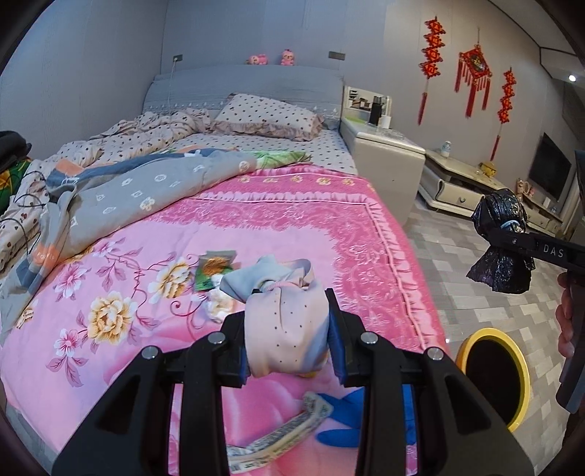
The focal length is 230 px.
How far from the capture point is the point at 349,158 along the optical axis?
112.1cm

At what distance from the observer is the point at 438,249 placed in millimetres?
1341

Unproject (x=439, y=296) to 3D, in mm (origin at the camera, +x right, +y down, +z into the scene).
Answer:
(801, 317, 1007)

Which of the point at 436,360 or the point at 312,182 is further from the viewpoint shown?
the point at 312,182

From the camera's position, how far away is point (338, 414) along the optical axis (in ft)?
0.64

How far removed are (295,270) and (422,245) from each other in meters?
1.53

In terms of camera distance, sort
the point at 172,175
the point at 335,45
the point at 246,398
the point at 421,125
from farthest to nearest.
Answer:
the point at 421,125
the point at 335,45
the point at 172,175
the point at 246,398

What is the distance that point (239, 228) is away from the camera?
19.72 inches

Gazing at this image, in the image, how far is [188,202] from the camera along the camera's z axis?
0.58m

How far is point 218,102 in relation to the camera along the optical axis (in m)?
1.66

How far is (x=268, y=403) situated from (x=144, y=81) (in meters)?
2.76

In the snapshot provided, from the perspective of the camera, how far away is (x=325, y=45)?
1.57m

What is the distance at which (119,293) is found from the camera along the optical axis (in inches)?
12.24

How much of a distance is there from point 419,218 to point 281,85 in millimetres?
1641

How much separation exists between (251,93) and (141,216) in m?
1.66

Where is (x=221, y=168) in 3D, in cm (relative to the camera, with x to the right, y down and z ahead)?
(-23.6, -23.1, 69.8)

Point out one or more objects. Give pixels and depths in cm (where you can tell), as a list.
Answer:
- yellow-rimmed bin [516,370]
- green packet [214,271]: 36.3 cm
- printed strip [277,436]
- nightstand [387,146]: 111.1 cm
- blue glove [344,418]: 18.9 cm
- pink bedspread [153,322]: 28.4 cm

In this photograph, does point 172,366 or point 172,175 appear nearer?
point 172,366
